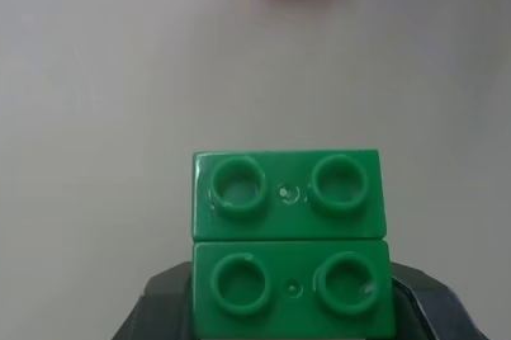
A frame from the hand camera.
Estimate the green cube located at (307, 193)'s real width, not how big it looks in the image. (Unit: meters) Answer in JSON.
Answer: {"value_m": 0.016}
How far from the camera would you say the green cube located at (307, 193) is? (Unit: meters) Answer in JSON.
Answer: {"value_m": 0.088}
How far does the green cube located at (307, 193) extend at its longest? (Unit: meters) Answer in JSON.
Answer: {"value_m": 0.033}
